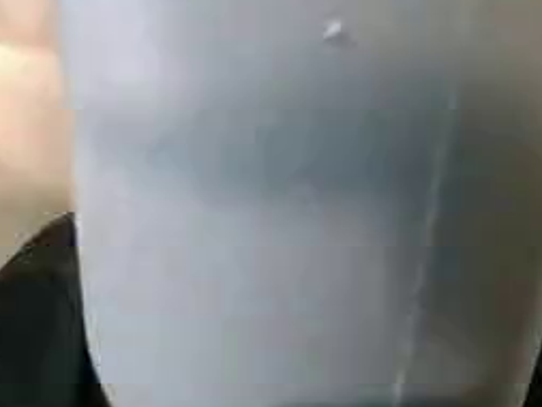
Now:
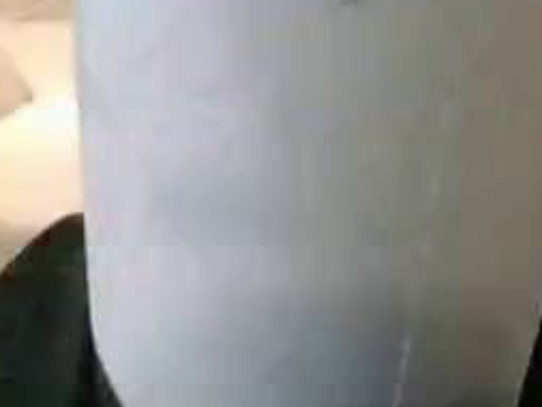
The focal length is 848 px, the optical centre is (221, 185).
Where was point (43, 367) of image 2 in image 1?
on the gripper
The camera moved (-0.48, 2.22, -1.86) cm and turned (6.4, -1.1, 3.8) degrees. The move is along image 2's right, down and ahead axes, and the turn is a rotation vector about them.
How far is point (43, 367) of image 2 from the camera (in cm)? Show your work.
Match in image 1: it moves with the camera, so can't triangulate
Depth by eye ~ 7.6 cm
